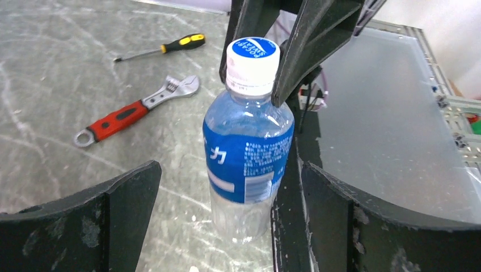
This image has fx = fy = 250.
How much approach distance remains between the fingertips and the red-handled wrench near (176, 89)?
(1) 174mm
(2) 306mm
(3) 99mm
(4) 539mm

2

Does the bottle appear on the left or right relative to the tool tip?
(1) left
(2) right

2

Find the left/right offset of the red-handled wrench relative to the tips of the gripper.
(1) left: 126mm
(2) right: 126mm

1

